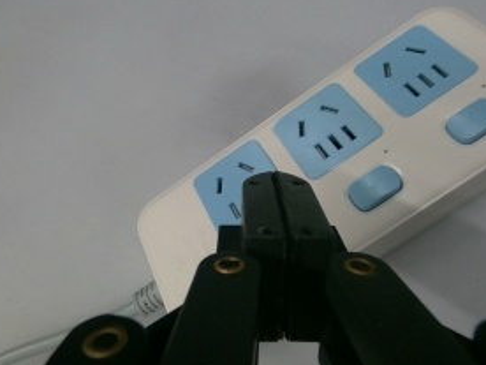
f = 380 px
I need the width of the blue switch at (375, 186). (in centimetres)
1.0 cm wide.
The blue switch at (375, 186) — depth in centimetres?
I'd estimate 13.5 cm.
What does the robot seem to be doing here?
It seems to be positioning its closed gripper over a power strip, perhaps to press a switch or work with a socket.
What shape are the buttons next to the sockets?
Rounded ovals
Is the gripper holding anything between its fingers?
No, nothing visible; its fingers are closed together
